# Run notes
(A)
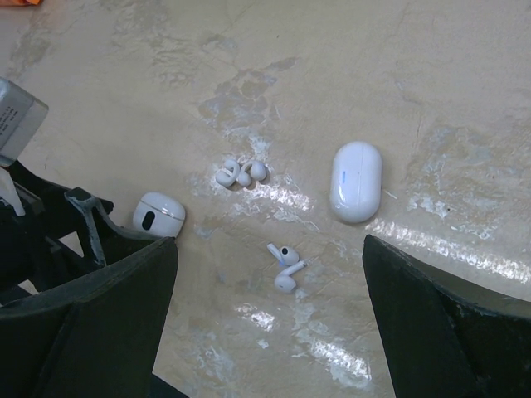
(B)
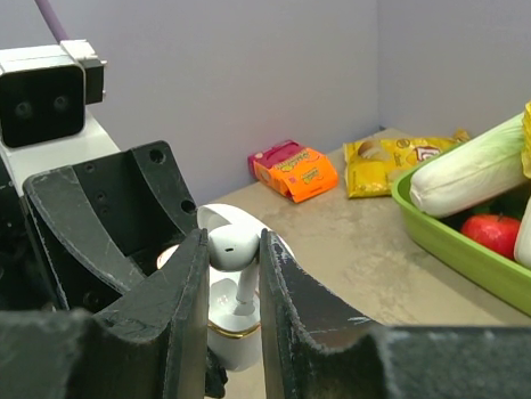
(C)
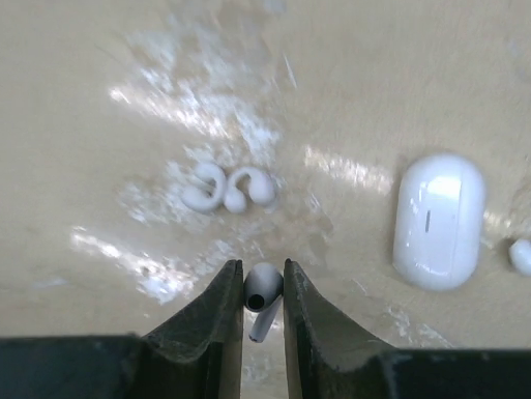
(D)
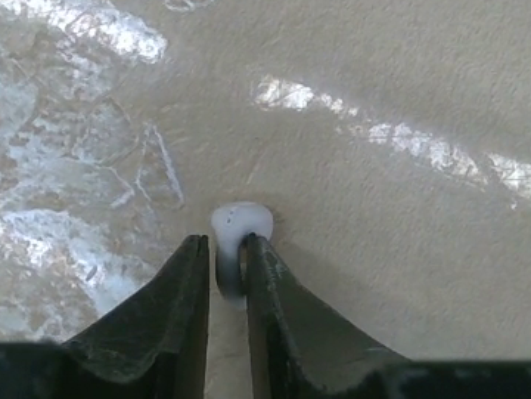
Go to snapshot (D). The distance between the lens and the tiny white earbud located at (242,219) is 6.1 inches.
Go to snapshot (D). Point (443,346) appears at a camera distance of 6.4 inches.
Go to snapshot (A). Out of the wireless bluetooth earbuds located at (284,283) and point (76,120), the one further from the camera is point (76,120).
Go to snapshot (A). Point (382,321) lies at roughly 4.8 inches from the camera.
